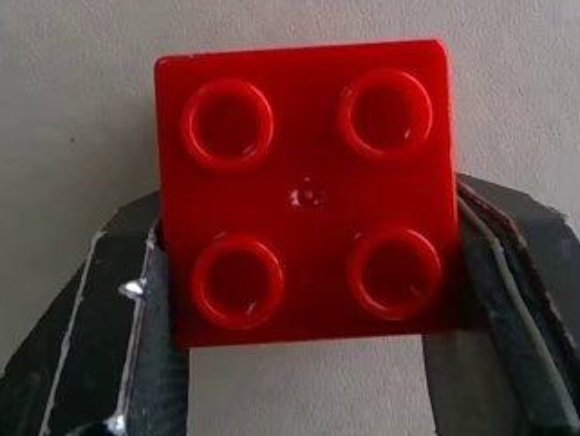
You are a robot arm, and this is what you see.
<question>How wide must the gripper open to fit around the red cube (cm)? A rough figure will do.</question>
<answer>3 centimeters</answer>
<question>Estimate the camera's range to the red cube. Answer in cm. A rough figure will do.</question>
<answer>The depth is 8 centimeters.</answer>
